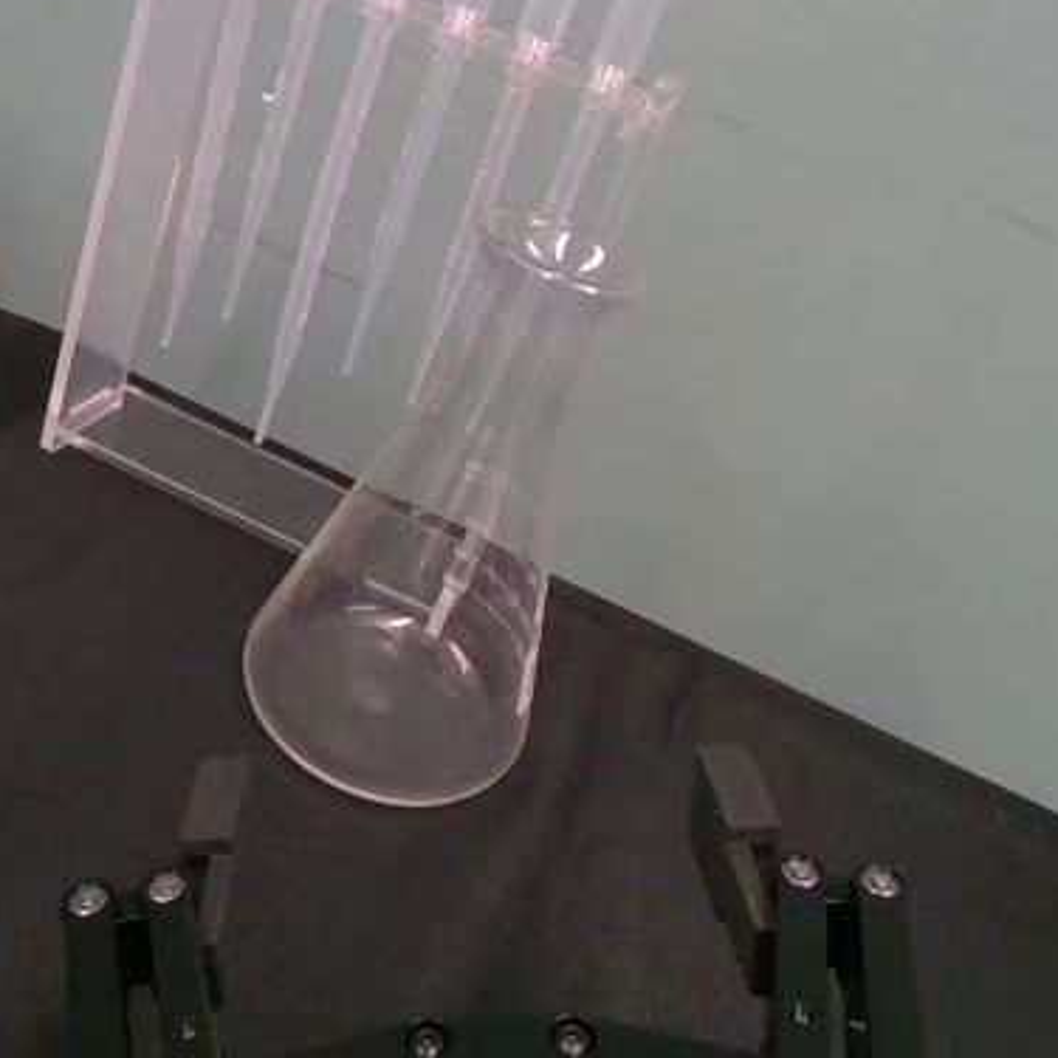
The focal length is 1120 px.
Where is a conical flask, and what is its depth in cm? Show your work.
Location: (387, 664)
Endpoints: (331, 784), (621, 277)
Apparent size = √((621 - 331)² + (784 - 277)²) = 584 px
True size ≈ 15.4 cm
Depth = focal length · true size / apparent size = 1120 · 15.4 / 584 = 29.5 cm
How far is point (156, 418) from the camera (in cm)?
42.0
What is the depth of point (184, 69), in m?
0.356
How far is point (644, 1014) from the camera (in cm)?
26.9
